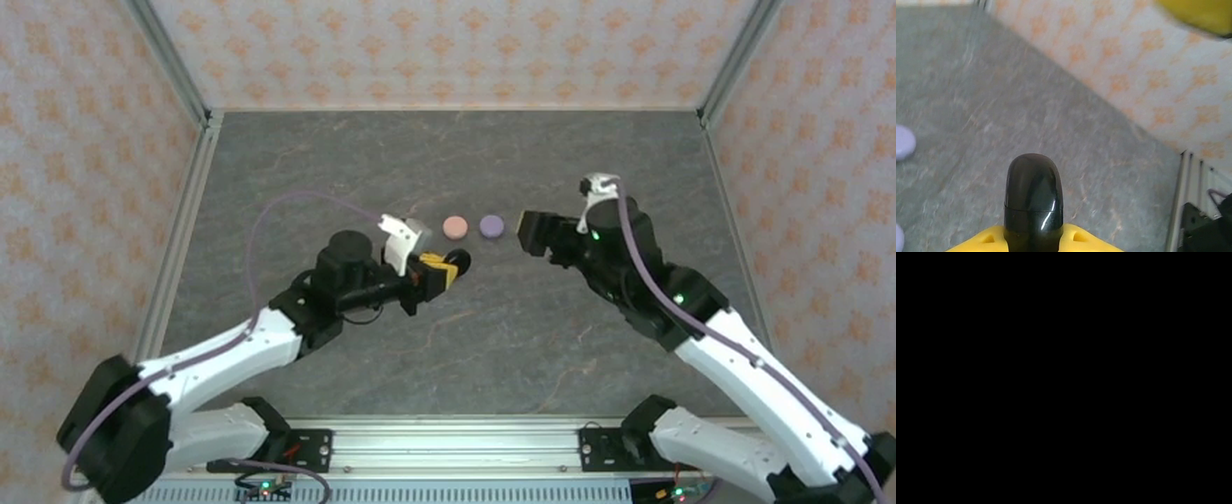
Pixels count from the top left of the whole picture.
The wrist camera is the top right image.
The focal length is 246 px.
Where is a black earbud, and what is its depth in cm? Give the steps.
Pixel: (1032, 218)
Edges: (1003, 218), (1062, 218)
Size in the image = 1062 - 1003 = 59 px
Real size ≈ 1.9 cm
Depth = focal length × real size / size in the image = 246 × 1.9 / 59 = 7.9 cm
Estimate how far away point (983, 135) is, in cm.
38.3
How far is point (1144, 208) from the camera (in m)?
0.420
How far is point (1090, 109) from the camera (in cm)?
57.1
